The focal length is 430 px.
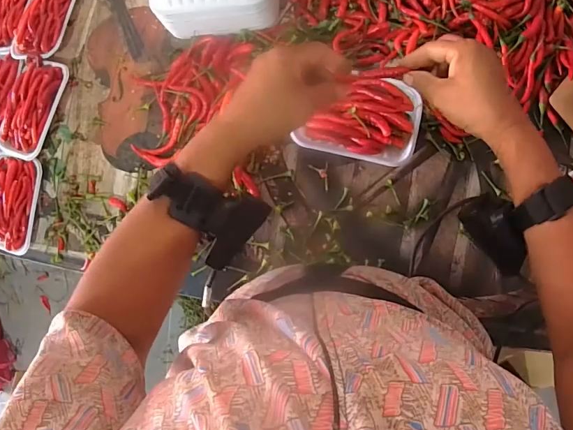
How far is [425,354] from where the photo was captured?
0.22 m

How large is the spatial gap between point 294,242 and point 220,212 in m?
0.15

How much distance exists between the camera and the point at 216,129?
32.3 centimetres

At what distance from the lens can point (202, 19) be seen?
0.44m

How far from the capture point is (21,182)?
1.604ft

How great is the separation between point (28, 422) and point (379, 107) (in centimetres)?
40.8

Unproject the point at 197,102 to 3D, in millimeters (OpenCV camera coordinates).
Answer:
(-101, -129, 472)

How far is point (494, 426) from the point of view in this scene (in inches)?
6.41

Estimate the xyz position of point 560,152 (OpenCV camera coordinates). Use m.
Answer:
(0.329, -0.084, 0.441)

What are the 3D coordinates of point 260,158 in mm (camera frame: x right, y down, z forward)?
(-29, -64, 480)

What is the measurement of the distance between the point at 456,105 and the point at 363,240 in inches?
7.82

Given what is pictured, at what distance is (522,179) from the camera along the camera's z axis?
0.29 metres

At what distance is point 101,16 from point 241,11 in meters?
0.23

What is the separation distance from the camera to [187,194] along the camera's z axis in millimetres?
315

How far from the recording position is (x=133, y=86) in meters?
0.50

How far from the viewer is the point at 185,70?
47.4 cm
